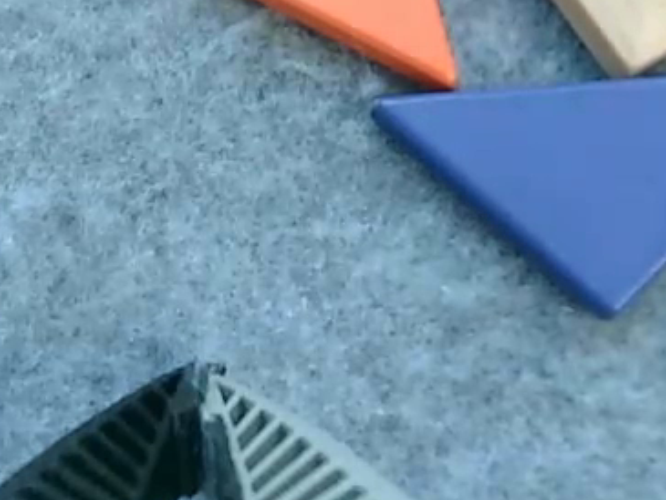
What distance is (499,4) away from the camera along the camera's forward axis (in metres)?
0.14

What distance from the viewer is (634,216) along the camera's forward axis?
12.5cm

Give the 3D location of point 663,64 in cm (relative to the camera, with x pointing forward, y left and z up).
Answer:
(13.6, -5.1, 2.9)

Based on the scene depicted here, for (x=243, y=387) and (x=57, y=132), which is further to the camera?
(x=57, y=132)

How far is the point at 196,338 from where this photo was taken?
13.6cm

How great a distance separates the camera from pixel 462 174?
5.01 inches

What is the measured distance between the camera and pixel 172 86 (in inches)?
5.49

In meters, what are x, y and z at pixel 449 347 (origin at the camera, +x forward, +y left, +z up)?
(0.133, -0.018, -0.015)

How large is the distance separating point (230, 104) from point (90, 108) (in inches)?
0.98

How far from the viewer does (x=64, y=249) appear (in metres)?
0.14

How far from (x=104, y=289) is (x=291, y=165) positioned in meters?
0.04

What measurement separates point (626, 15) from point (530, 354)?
52 mm

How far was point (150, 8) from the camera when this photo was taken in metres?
0.14

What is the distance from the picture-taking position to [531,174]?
0.13 meters

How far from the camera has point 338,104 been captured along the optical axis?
0.14m

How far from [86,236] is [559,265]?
76 millimetres

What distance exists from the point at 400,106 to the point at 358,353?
1.55 inches

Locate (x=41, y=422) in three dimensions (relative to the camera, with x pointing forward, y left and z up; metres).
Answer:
(0.136, 0.050, -0.029)

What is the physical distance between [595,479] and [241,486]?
0.06 meters
